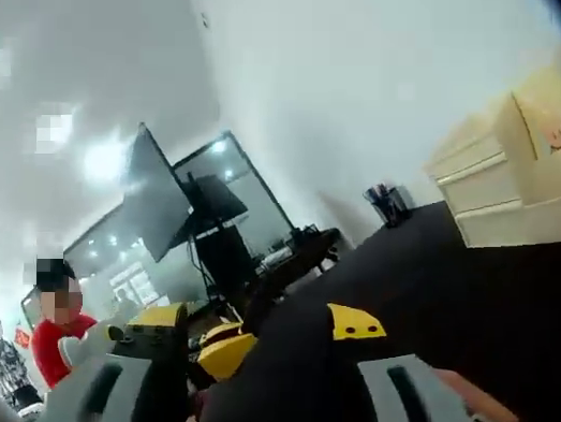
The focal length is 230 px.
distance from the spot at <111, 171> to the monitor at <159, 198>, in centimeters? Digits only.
191.4
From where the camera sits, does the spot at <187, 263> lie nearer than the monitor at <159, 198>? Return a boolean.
false
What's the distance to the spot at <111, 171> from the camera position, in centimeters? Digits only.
193.9
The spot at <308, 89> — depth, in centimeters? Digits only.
75.8
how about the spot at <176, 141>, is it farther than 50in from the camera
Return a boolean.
true
